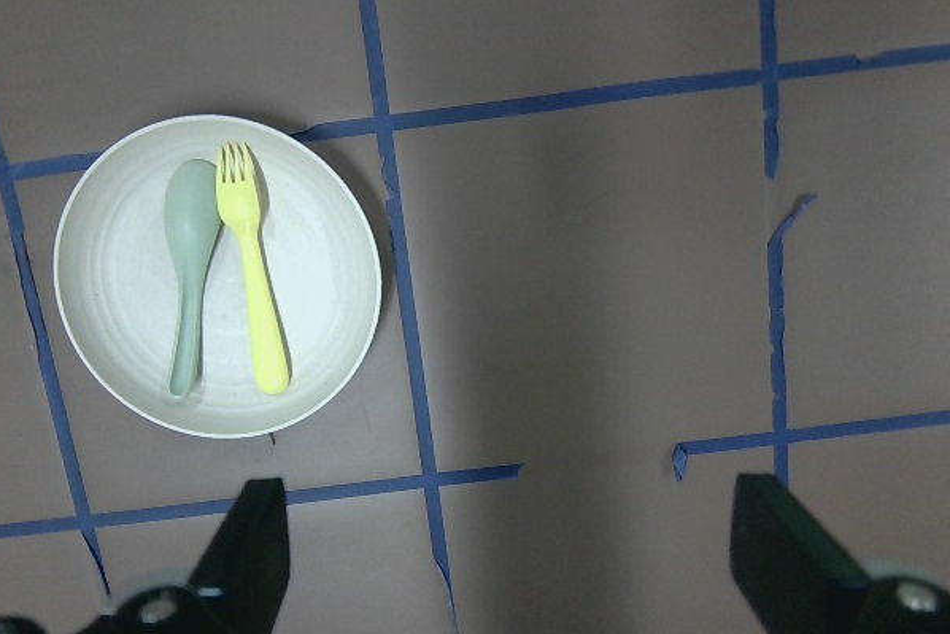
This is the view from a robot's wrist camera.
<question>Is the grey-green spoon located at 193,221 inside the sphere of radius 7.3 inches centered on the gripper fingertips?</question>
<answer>No</answer>
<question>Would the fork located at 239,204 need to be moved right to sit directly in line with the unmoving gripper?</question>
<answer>Yes</answer>
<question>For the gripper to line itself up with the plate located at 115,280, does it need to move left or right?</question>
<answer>Left</answer>
